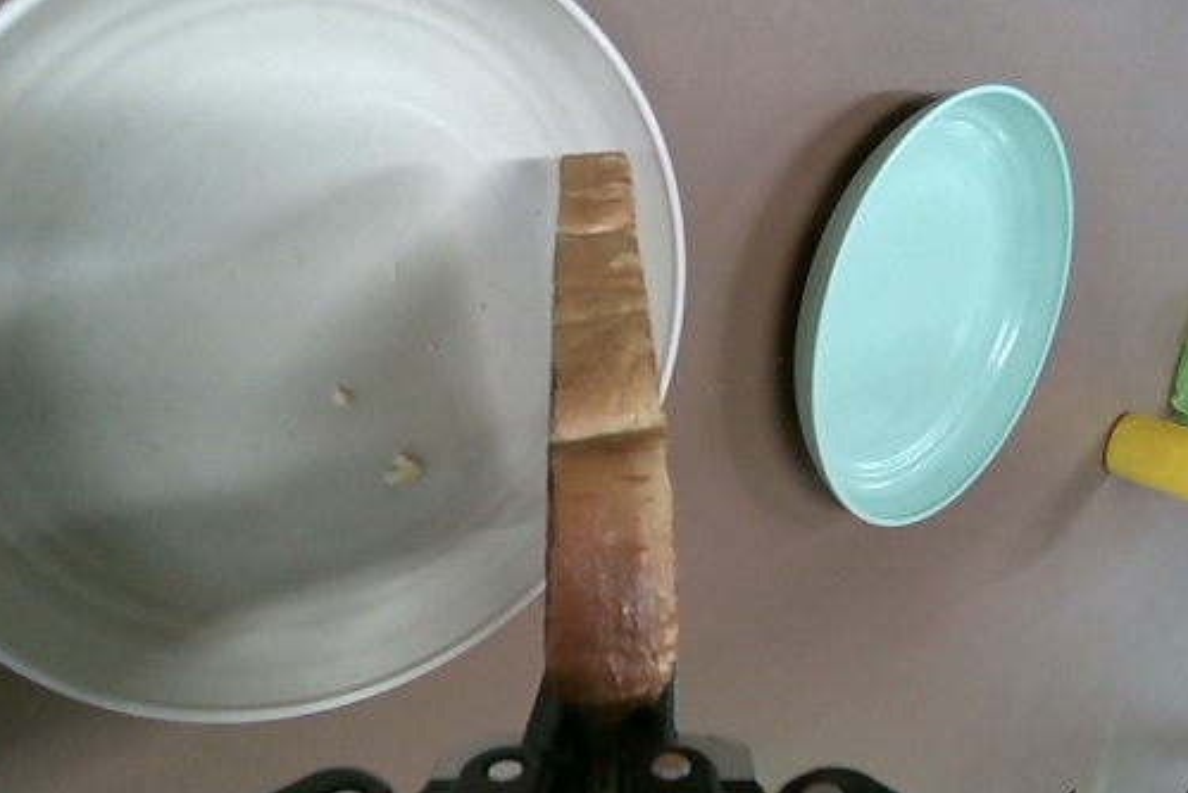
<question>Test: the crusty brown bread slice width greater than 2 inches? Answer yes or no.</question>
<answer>No</answer>
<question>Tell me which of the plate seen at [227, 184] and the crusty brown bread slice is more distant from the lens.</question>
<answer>The plate</answer>
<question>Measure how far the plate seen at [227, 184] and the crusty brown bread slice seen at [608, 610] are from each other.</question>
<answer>About 5.9 inches</answer>
